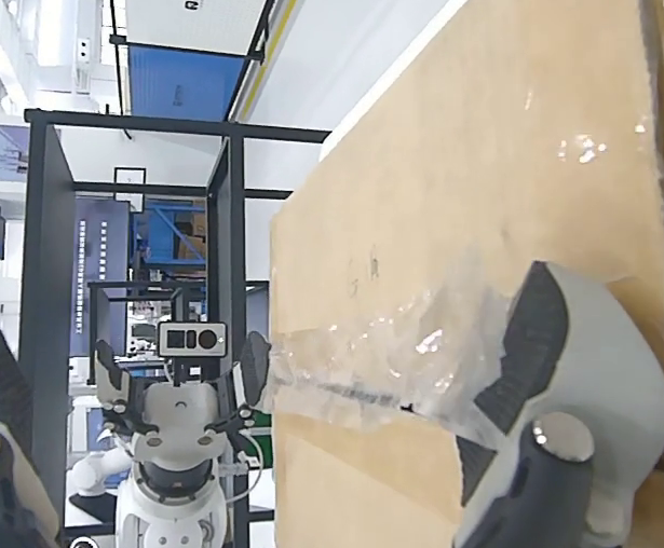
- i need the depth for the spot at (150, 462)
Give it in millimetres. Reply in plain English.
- The range from the camera to the spot at (150, 462) is 384 mm.
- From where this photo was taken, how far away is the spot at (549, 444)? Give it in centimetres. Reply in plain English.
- The distance between the lens and the spot at (549, 444) is 7.8 cm.
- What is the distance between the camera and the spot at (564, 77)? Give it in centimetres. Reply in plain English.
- The distance between the lens and the spot at (564, 77) is 12.4 cm.
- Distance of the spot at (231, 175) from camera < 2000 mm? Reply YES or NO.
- YES
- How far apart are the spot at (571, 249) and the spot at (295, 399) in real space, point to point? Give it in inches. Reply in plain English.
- Taking depth into account, the spot at (571, 249) and the spot at (295, 399) are 8.7 in apart.
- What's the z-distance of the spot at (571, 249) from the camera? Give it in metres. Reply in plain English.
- The z-distance from the camera to the spot at (571, 249) is 0.122 m.
